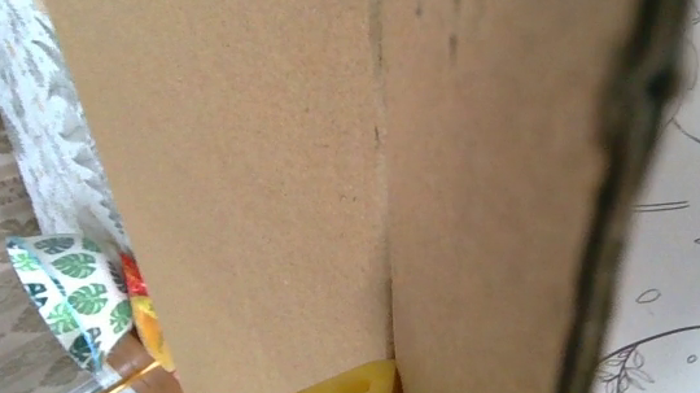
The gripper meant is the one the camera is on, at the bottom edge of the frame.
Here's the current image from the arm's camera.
With respect to the gripper, is the patterned bowl at <77, 288> located on the left or on the right?
left

How much farther forward along the gripper's axis is the patterned bowl at <77, 288> than the fingertips, in cm?
approx. 21.7 centimetres

